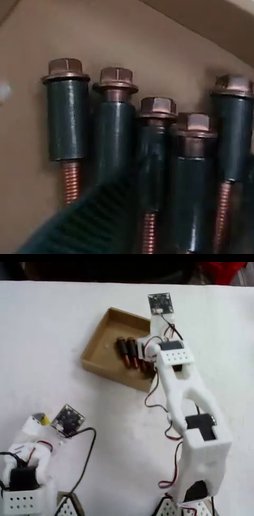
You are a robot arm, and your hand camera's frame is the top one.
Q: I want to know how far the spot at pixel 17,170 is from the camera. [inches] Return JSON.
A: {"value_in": 6.8}
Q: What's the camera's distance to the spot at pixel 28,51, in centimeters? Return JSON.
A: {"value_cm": 17.8}
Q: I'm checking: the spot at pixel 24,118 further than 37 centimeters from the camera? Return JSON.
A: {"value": false}
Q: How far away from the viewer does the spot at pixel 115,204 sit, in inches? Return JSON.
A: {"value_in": 4.2}
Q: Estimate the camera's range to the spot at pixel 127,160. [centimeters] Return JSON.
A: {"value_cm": 15.0}
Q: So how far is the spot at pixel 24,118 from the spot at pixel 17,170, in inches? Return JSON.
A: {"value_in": 0.9}
